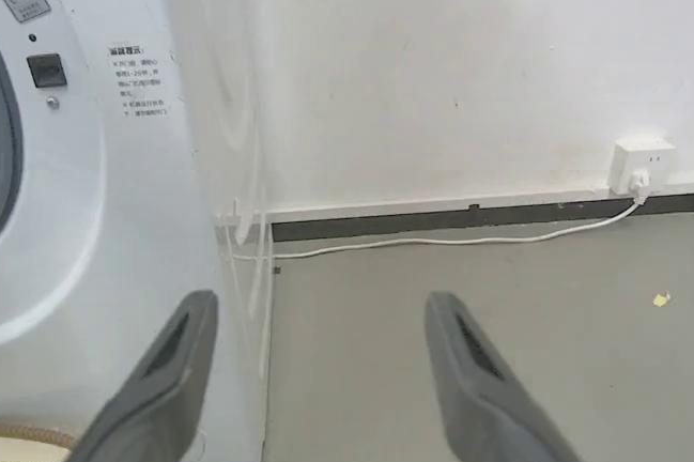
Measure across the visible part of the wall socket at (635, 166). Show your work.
True span ≈ 10.2 cm
Endpoints: (612, 166), (669, 166)
Apparent span = 669 - 612 = 57 px
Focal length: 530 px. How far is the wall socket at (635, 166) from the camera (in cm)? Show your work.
Distance = focal length × true span / apparent span = 530 × 10.2 / 57 = 94.8 cm
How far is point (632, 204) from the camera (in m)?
0.974
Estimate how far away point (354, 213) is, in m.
1.003
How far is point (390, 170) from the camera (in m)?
0.956
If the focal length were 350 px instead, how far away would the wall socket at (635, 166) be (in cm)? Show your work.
Distance = focal length × true span / apparent span = 350 × 10.2 / 57 = 62.6 cm
